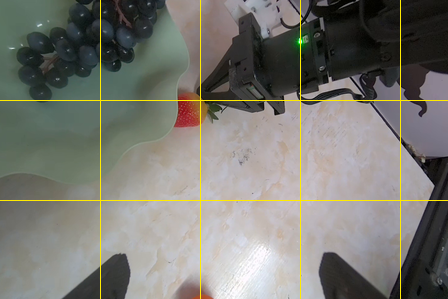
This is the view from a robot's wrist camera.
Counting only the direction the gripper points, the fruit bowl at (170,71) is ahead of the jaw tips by 17 cm.
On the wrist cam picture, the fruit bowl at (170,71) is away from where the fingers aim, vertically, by 6 cm up.
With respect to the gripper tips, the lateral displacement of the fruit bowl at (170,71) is 5 cm left.
